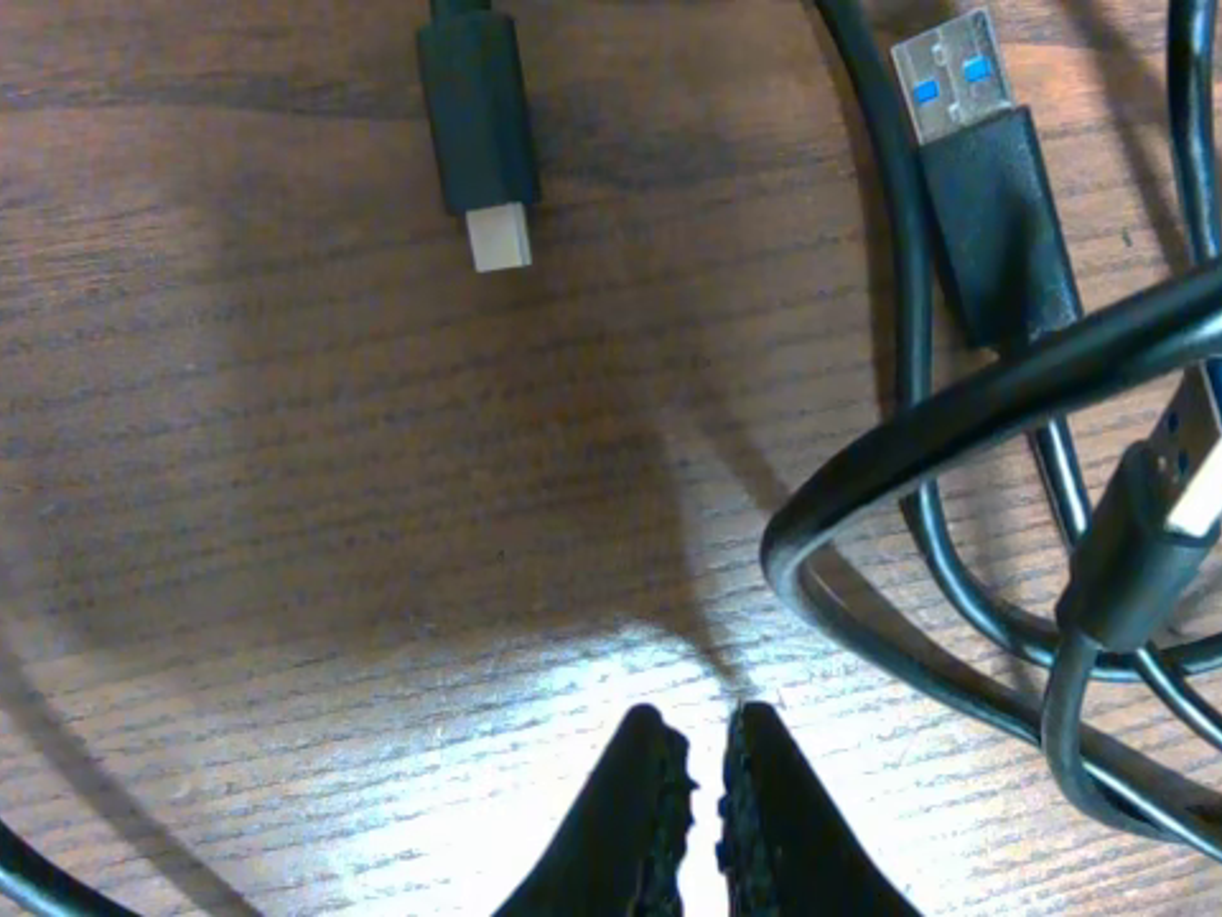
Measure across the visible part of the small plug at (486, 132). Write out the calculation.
Physical size ≈ 1.1 cm
Endpoints: (433, 141), (529, 125)
Size in the image = √((529 − 433)² + (141 − 125)²) = 97 px
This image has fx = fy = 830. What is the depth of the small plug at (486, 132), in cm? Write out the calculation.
Depth = focal length × physical size ÷ size in the image = 830 × 1.1 ÷ 97 = 9.4 cm
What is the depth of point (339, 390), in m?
0.10
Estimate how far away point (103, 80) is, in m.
0.09
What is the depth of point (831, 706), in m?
0.12
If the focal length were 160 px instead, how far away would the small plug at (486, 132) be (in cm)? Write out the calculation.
Depth = focal length × physical size ÷ size in the image = 160 × 1.1 ÷ 97 = 1.8 cm
